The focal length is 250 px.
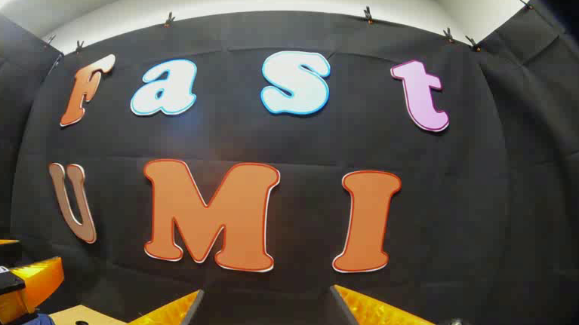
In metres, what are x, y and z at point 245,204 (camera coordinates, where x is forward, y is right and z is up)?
(0.515, -0.095, -0.105)

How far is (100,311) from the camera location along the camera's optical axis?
50.0 centimetres

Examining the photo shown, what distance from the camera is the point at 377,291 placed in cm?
50.8

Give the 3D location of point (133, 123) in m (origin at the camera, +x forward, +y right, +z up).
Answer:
(0.544, -0.411, 0.132)

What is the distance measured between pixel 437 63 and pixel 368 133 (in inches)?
16.14

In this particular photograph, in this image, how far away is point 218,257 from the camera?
50.9 centimetres

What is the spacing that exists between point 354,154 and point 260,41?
0.434 metres

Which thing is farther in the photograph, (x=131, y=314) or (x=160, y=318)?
(x=131, y=314)

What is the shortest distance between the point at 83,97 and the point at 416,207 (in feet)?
3.497

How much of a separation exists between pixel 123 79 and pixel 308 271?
2.665 ft

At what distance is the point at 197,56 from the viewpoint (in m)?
0.596

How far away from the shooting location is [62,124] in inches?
21.34

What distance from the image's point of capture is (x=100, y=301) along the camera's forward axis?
0.504 m

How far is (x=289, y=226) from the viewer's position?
51.6 cm

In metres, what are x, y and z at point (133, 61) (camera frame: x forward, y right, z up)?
(0.586, -0.474, 0.387)

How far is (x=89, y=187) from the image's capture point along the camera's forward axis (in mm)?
513

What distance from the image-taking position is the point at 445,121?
556mm

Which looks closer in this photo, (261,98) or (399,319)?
(399,319)

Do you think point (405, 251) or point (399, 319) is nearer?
point (399, 319)

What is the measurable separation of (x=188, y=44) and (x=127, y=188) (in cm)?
51.5

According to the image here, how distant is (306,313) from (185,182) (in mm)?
490
